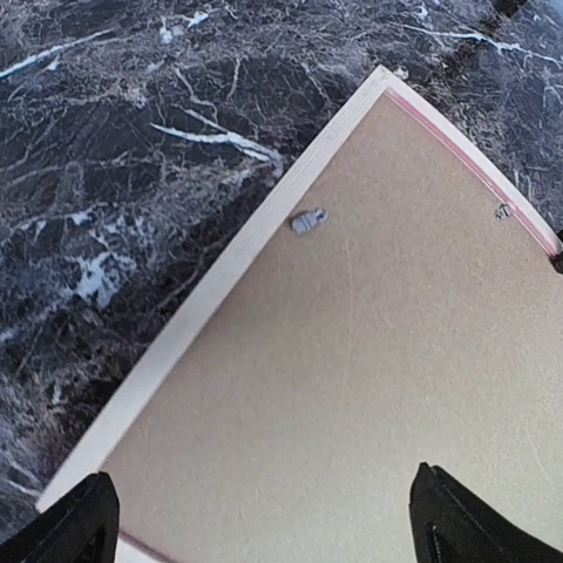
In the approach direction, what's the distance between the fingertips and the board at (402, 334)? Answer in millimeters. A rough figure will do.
To be level with the board at (402, 334), the gripper must still advance 124 mm.
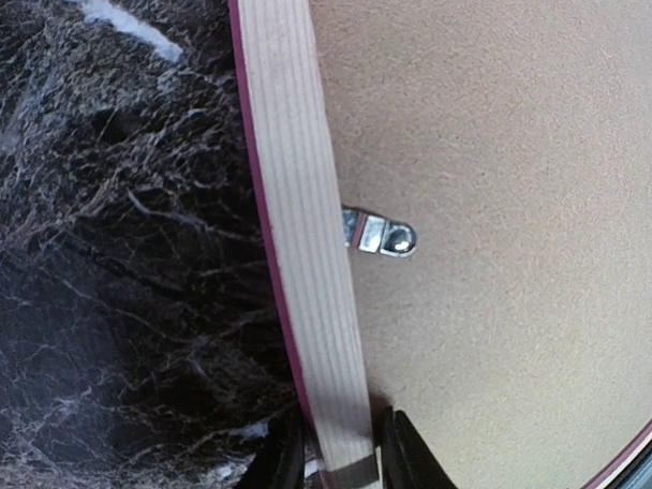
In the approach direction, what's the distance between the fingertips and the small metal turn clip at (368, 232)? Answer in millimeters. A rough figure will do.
To be level with the small metal turn clip at (368, 232), the gripper must still advance 18 mm.
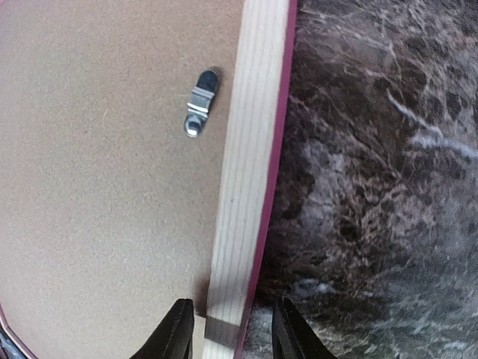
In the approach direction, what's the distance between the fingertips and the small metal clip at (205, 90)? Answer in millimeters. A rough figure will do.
To be level with the small metal clip at (205, 90), the gripper must still advance 31 mm.
